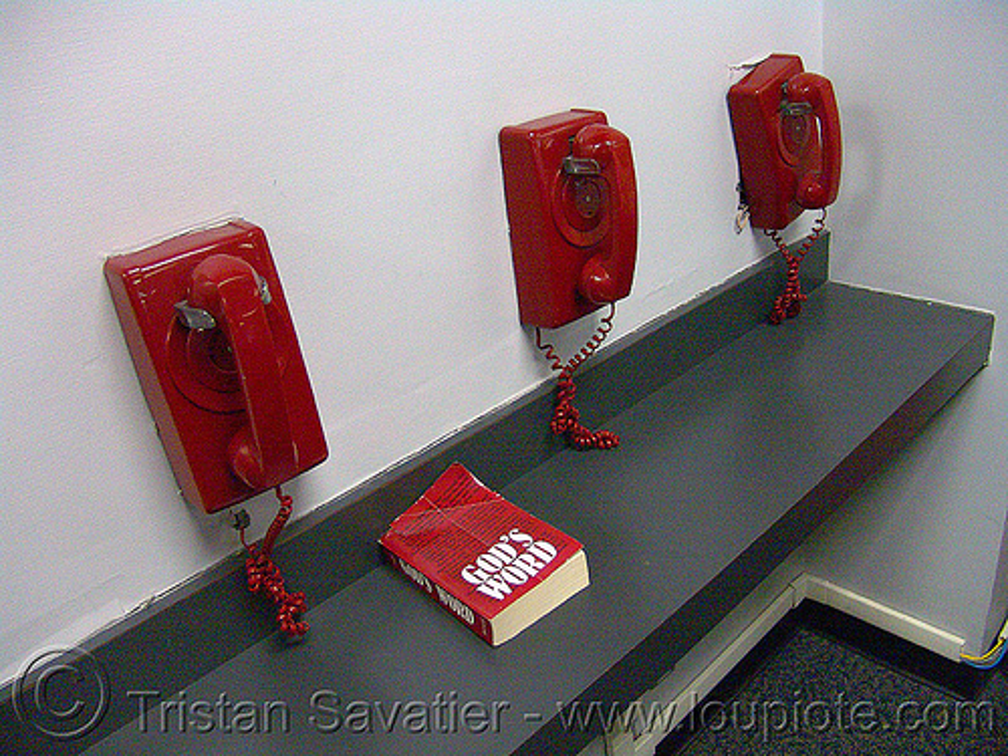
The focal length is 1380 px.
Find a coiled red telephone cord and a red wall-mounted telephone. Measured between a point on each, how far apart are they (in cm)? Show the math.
Coiled red telephone cord: at (569, 390), depth ≈ 133.5 cm
Red wall-mounted telephone: at (569, 236), depth ≈ 125.5 cm
Offset in the image plane ≈ 14.0 cm
Depth offset = 133.5 - 125.5 = 8.0 cm
Straight-line distance = √(offset in the image plane² + depth offset²) = √(14.0² + 8.0²) = 16.1 cm
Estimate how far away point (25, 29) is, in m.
0.941
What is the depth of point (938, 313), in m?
1.555
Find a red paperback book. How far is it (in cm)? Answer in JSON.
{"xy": [484, 557], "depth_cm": 116.5}
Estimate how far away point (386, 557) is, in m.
1.223
